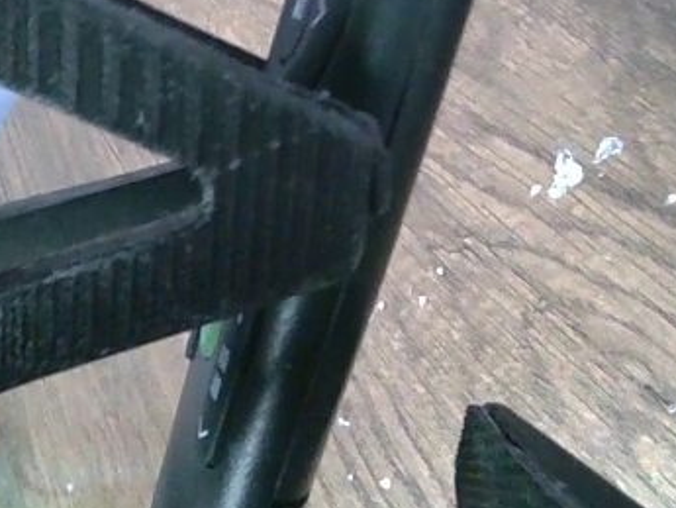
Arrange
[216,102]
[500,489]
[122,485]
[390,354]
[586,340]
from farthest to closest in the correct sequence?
1. [122,485]
2. [390,354]
3. [586,340]
4. [500,489]
5. [216,102]

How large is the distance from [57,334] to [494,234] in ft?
0.691

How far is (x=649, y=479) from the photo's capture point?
0.220 m

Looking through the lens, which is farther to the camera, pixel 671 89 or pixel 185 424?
pixel 671 89

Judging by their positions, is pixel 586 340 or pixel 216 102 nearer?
pixel 216 102

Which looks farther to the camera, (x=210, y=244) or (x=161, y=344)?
(x=161, y=344)

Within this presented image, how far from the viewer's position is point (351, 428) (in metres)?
0.279

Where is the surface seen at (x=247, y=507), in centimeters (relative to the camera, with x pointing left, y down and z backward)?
(1.1, 2.9, -9.1)

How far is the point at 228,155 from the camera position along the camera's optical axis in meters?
0.066

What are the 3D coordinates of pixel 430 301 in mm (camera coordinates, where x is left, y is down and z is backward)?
(-30, 15, -272)

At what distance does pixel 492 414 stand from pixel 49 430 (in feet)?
1.141

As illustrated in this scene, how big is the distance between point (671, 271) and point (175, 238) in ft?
0.630

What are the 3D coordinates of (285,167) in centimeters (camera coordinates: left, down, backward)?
(0.5, -0.8, -6.8)

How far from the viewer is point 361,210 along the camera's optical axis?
72mm

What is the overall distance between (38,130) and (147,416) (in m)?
0.233

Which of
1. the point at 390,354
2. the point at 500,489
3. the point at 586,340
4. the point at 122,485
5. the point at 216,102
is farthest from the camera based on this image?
the point at 122,485

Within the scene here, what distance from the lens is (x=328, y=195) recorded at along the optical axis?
0.070 meters

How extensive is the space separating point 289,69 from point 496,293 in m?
0.187

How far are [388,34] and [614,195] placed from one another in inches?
7.38

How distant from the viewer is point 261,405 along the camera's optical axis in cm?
8.7

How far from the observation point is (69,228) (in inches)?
4.17

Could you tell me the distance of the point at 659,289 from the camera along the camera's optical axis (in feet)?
0.751

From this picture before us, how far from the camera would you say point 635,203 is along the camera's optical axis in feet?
0.781
